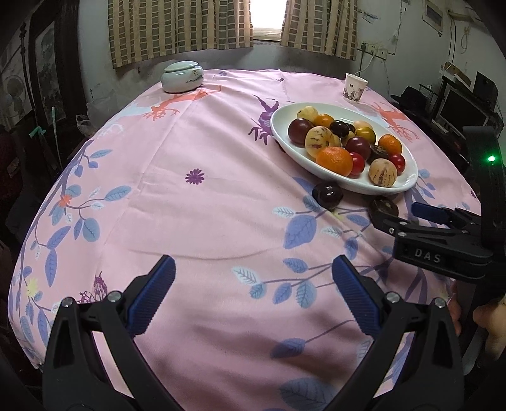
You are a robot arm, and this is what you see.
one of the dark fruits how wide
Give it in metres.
around 0.032 meters
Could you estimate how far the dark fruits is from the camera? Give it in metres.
around 0.195 meters
